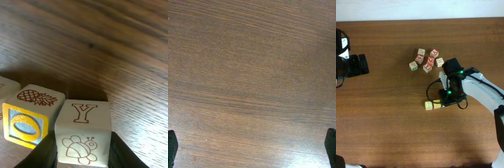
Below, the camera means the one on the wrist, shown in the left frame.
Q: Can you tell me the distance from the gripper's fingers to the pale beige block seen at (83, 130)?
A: approximately 18 mm
